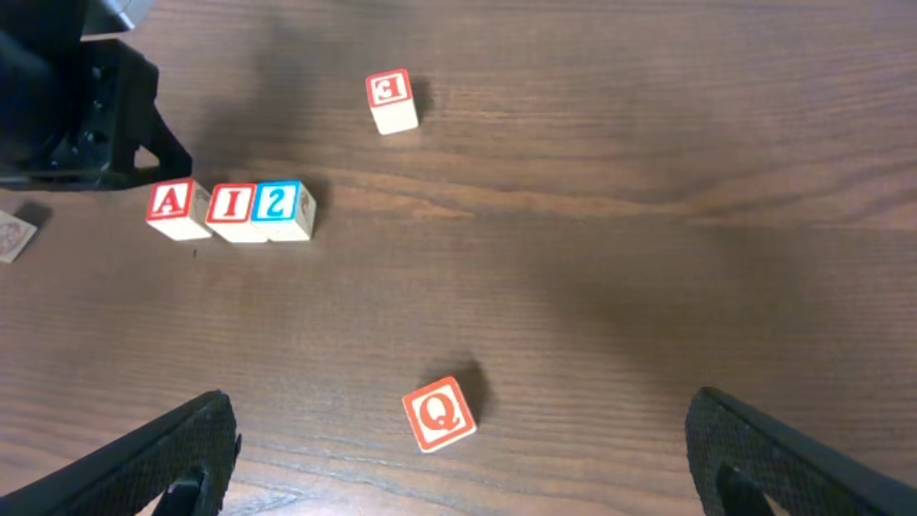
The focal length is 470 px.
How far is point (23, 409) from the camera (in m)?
0.294
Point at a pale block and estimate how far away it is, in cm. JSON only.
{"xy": [284, 201], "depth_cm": 29.8}
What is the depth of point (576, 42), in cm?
36.6
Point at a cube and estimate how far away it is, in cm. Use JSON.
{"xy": [390, 92], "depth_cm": 32.5}
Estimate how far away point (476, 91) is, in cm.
35.7
